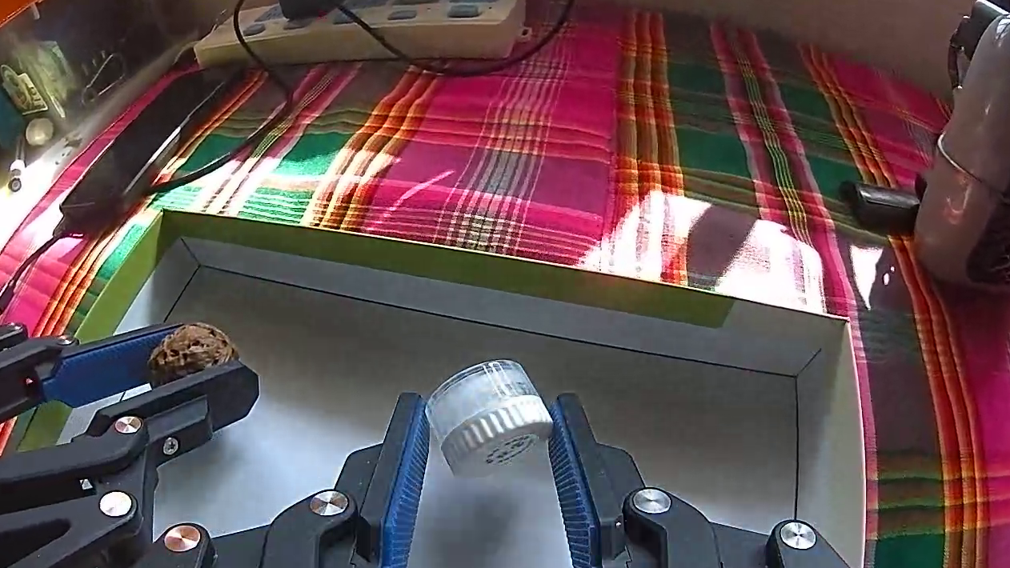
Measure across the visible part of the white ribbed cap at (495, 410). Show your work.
Actual span ≈ 2.6 cm
Endpoints: (436, 444), (535, 388)
Span in the image = √((535 - 436)² + (444 - 388)²) = 114 px
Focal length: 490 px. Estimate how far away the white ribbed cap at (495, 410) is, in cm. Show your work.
Distance = focal length × actual span / span in the image = 490 × 2.6 / 114 = 11.2 cm
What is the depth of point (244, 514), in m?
0.13
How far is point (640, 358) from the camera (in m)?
0.15
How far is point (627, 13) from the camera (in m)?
0.32
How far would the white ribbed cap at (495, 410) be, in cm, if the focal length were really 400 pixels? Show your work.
Distance = focal length × actual span / span in the image = 400 × 2.6 / 114 = 9.1 cm
